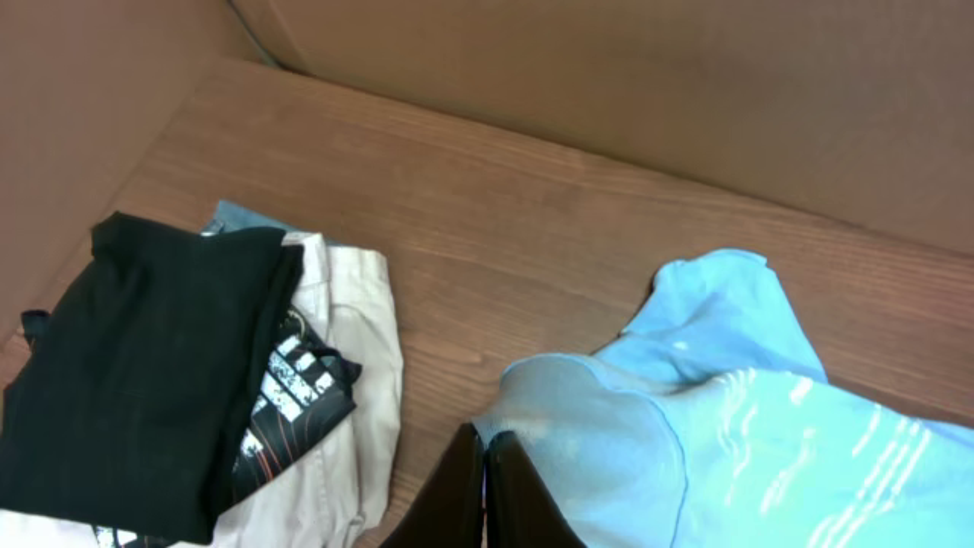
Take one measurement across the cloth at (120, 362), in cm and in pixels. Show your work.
Physical size: about 15.7 cm
Edges: (42, 338), (252, 403)
Apparent size = sqrt((252 - 42)^2 + (403 - 338)^2) = 220 px
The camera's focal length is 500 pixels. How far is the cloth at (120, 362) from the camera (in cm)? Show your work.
Distance from the camera = focal length * physical size / apparent size = 500 * 15.7 / 220 = 35.7 cm
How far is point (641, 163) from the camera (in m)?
0.54
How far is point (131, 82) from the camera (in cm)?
54.4
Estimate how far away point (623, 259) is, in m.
0.50
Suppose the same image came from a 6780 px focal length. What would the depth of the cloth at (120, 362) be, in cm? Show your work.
Distance from the camera = focal length * physical size / apparent size = 6780 * 15.7 / 220 = 483.8 cm
